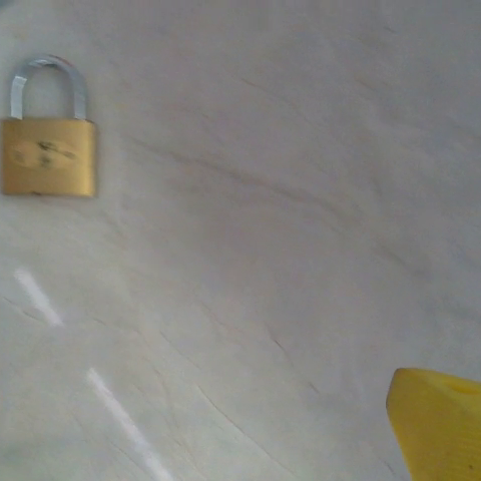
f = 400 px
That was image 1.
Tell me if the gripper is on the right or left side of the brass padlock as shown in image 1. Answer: right
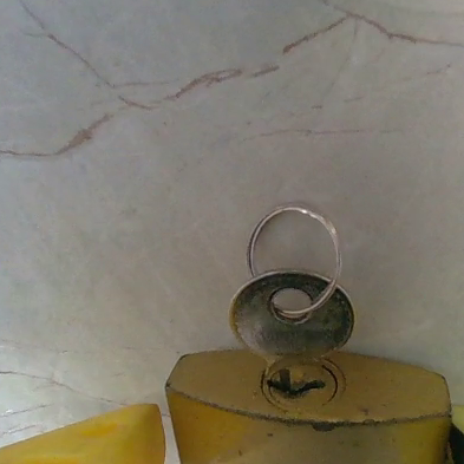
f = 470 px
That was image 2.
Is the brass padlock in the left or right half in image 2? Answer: right
